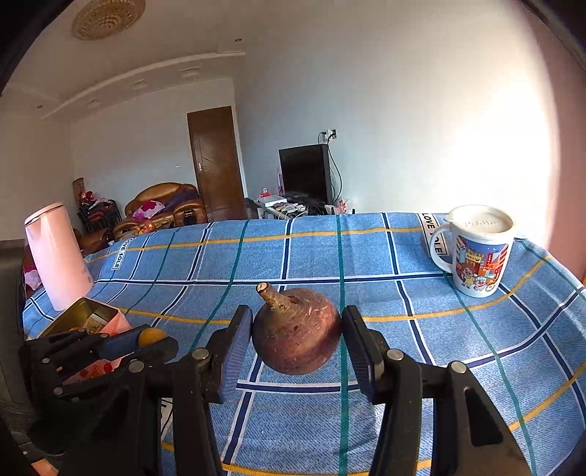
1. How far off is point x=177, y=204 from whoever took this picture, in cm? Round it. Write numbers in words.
three hundred ten centimetres
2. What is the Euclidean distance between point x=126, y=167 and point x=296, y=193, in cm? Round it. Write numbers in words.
three hundred forty-six centimetres
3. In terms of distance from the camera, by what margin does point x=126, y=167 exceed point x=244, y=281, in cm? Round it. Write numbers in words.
two hundred seventy-five centimetres
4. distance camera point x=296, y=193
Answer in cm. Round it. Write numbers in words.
one hundred ninety-eight centimetres
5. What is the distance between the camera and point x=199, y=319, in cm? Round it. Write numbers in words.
twenty-five centimetres
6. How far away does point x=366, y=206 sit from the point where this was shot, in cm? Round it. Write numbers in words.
one hundred forty-five centimetres
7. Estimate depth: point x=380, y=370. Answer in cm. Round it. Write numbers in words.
seven centimetres
